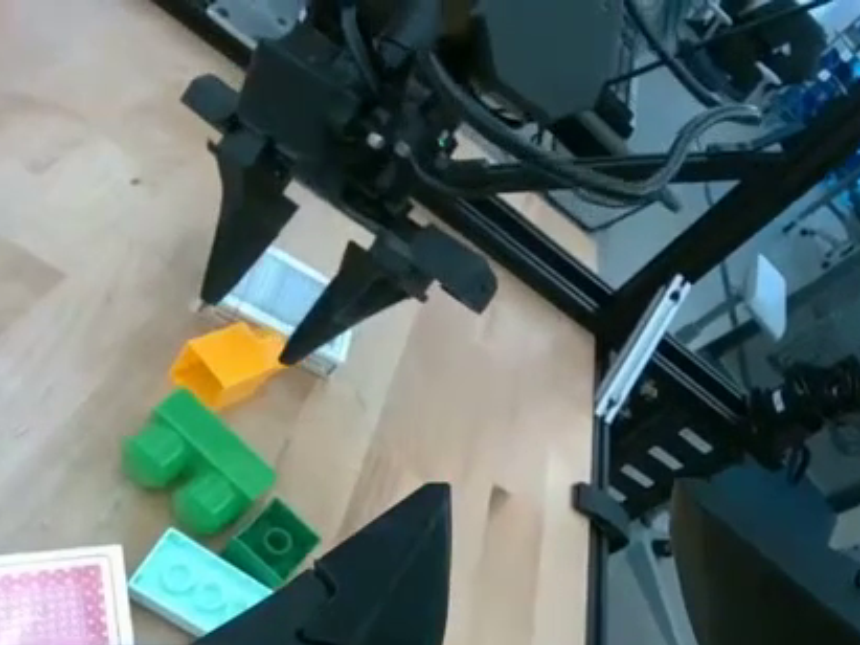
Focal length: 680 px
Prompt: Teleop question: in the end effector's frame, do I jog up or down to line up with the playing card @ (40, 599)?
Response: down

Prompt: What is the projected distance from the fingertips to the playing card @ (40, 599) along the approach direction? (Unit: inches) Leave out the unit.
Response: 4.3

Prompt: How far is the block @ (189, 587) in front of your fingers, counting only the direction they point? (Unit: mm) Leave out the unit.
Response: 146

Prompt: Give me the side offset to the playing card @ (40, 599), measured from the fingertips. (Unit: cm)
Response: left: 17.9

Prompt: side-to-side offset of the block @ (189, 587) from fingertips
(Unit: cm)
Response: left: 14.2

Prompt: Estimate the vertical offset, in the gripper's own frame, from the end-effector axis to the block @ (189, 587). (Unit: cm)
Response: down: 12.6

